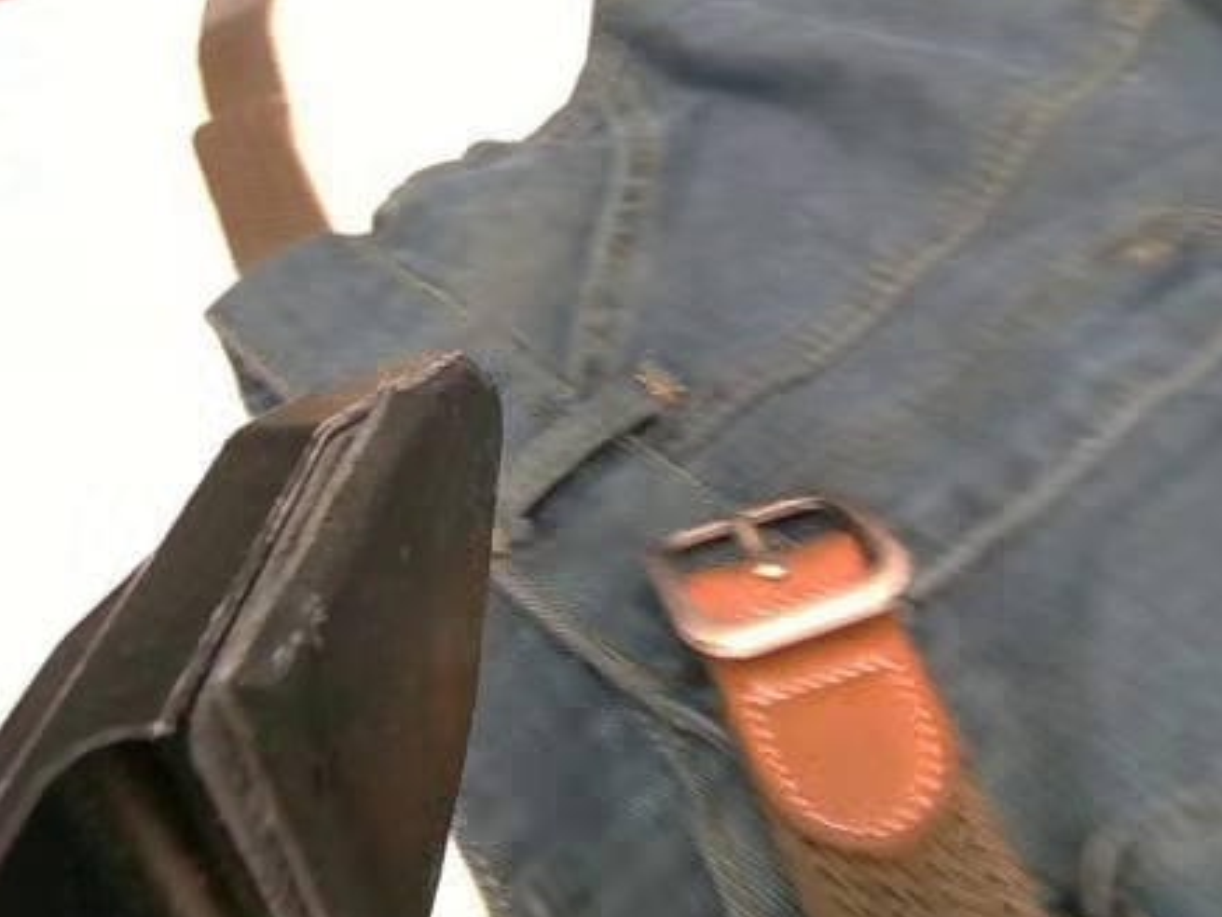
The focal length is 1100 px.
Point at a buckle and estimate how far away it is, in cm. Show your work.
Location: (789, 622)
Edge pixels: (666, 611), (889, 537)
Apparent size = √((889 − 666)² + (611 − 537)²) = 235 px
Actual size ≈ 4.3 cm
Depth = focal length × actual size / apparent size = 1100 × 4.3 / 235 = 20.1 cm
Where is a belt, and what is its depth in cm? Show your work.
Location: (913, 887)
Edge pixels: (752, 782), (937, 702)
Apparent size = √((937 − 752)² + (782 − 702)²) = 202 px
Actual size ≈ 3.2 cm
Depth = focal length × actual size / apparent size = 1100 × 3.2 / 202 = 17.4 cm
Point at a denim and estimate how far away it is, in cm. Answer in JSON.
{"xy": [999, 76], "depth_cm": 30.8}
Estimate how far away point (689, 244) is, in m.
0.288
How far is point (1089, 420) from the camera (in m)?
0.226
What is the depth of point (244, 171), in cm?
36.1
